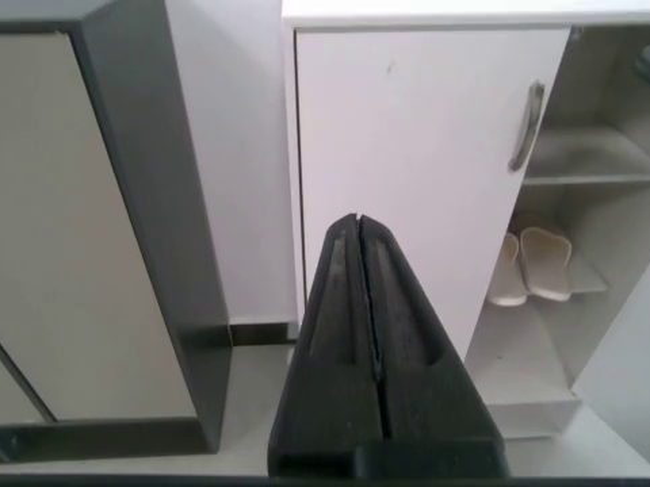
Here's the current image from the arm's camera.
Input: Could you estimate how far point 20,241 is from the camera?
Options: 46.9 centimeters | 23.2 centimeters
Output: 46.9 centimeters
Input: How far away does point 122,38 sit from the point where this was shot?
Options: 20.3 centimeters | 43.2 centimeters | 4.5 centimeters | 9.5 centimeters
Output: 43.2 centimeters
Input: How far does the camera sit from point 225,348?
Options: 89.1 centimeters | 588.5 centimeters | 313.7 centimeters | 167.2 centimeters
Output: 89.1 centimeters
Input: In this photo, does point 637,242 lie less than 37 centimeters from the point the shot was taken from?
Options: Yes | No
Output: No
